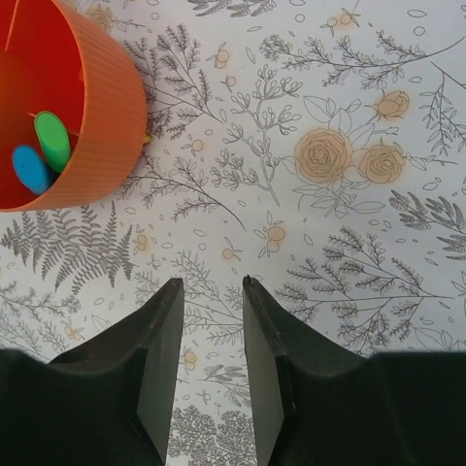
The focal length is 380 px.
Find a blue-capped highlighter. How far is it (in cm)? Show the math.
Position in the image: (29, 168)
Edge pixels: (14, 148), (45, 189)
Apparent span = √((45 - 14)² + (189 - 148)²) = 51 px
Actual span ≈ 2.8 cm
Distance from the camera = focal length × actual span / apparent span = 380 × 2.8 / 51 = 20.9 cm
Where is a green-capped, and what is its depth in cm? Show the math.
Position in the image: (53, 141)
Edge pixels: (45, 112), (64, 169)
Apparent span = √((64 - 45)² + (169 - 112)²) = 60 px
Actual span ≈ 3.4 cm
Distance from the camera = focal length × actual span / apparent span = 380 × 3.4 / 60 = 21.5 cm
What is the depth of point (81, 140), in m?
0.228
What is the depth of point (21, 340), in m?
0.393
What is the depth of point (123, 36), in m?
0.317
